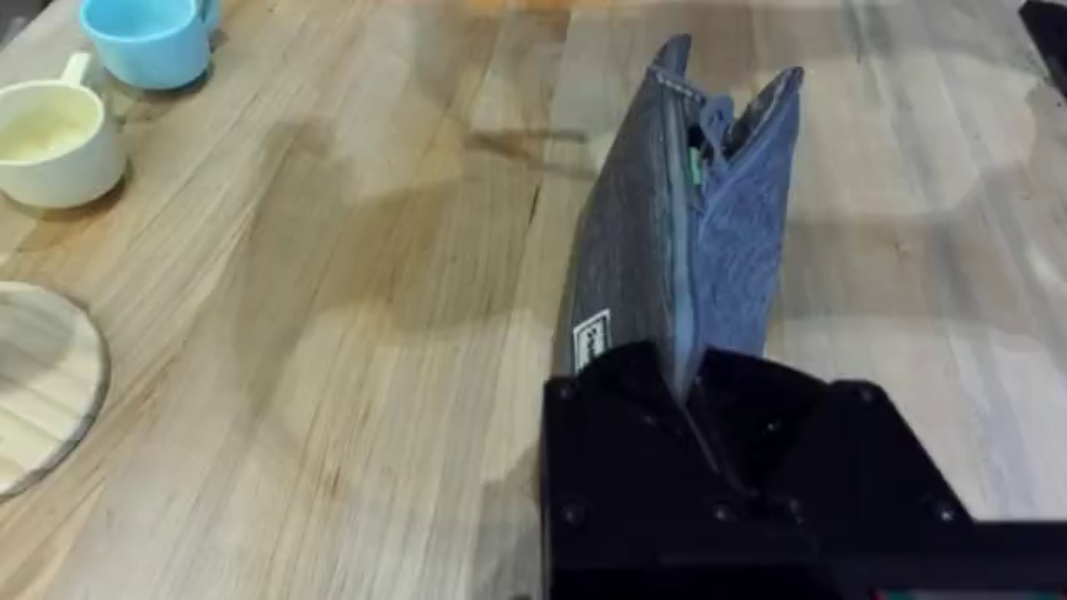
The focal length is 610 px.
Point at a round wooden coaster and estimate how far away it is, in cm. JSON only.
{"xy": [54, 349], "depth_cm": 24.5}
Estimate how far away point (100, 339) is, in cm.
25.3
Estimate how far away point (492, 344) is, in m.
0.282
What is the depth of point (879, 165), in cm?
38.9
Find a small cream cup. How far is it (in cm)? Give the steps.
Position in the image: (75, 165)
Edges: (30, 82), (76, 203)
Size in pixels = √((76 − 30)² + (203 − 82)²) = 129 px
Physical size ≈ 6.0 cm
Depth = focal length × physical size ÷ size in pixels = 610 × 6.0 ÷ 129 = 28.4 cm
